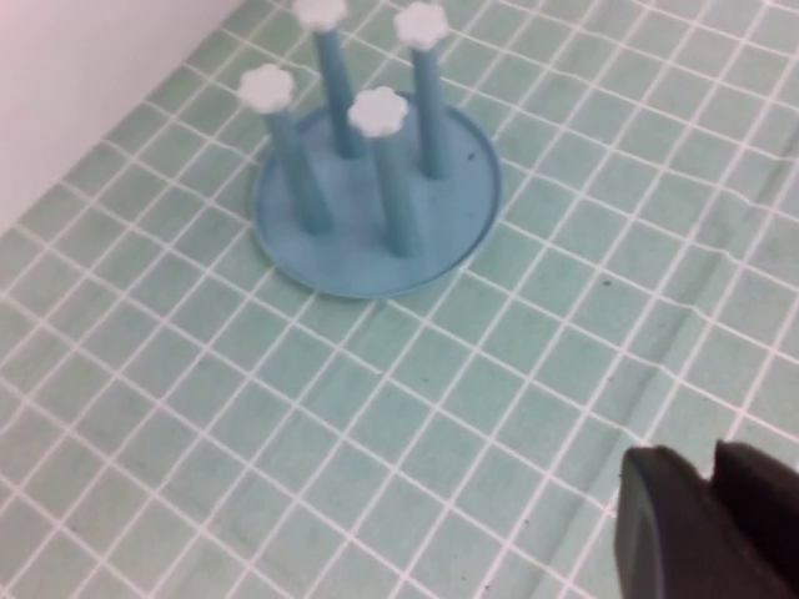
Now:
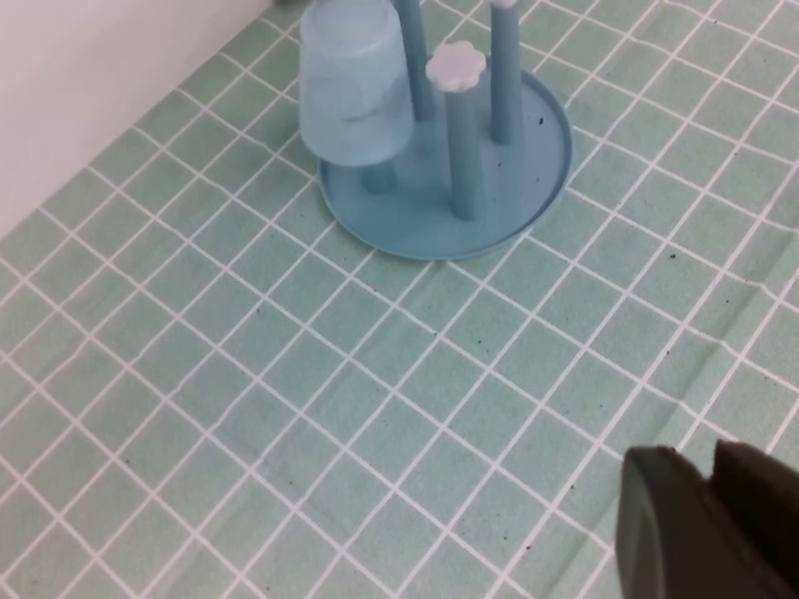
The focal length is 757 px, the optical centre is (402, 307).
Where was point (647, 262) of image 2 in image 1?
[583, 290]
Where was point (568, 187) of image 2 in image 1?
[501, 220]
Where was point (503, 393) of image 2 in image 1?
[452, 430]
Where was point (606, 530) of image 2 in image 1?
[561, 563]
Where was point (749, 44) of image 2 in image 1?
[665, 69]
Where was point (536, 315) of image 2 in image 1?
[479, 349]
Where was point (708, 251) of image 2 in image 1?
[640, 276]
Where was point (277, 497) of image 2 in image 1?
[230, 555]
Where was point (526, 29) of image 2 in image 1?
[449, 66]
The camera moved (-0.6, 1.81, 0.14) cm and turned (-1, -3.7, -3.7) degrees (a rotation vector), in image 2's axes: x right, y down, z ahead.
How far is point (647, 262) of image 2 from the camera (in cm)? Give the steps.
Match in image 1: (583, 290)
Lens distortion: small
With the camera's turn undone = (583, 290) rotated by (1, 3.7, 3.7) degrees = (637, 290)
Shift in y = 290 - 262 = 28 px
Pixels from centre = 290 - 307 = -17 px
Depth = (focal length * move down - pixels from centre * move ahead) / shift = (757 * 1.81 - (-17) * 0.14) / 28 = (1370.17 - (-2.38)) / 28 = 1372.55 / 28 = 49.0 cm
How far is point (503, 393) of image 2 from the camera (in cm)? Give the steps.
Match in image 1: (452, 430)
Lens distortion: small
With the camera's turn undone = (452, 430) rotated by (1, 3.7, 3.7) degrees = (493, 422)
Shift in y = 422 - 393 = 29 px
Pixels from centre = 422 - 307 = 115 px
Depth = (focal length * move down - pixels from centre * move ahead) / shift = (757 * 1.81 - 115 * 0.14) / 29 = (1370.17 - 16.1) / 29 = 1354.07 / 29 = 46.7 cm
